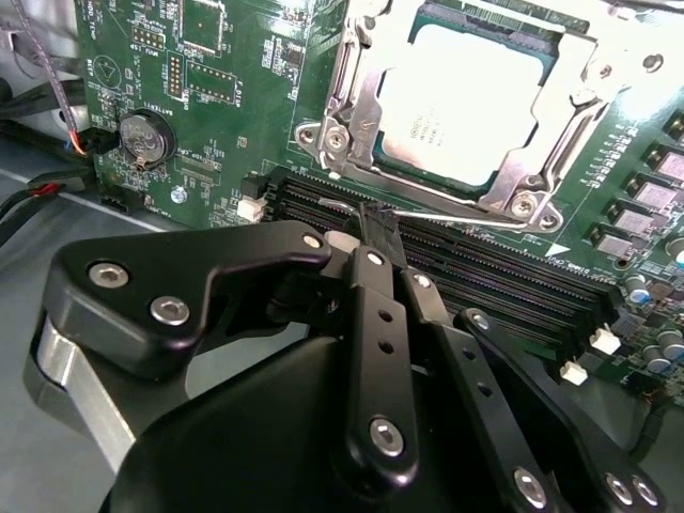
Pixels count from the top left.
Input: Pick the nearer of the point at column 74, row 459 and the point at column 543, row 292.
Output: the point at column 74, row 459
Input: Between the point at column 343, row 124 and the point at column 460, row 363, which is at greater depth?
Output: the point at column 343, row 124
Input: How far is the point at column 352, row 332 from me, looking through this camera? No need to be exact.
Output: 9 centimeters
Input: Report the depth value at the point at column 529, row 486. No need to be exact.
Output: 7 centimeters
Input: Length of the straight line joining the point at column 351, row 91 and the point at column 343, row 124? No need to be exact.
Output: 1 centimeter
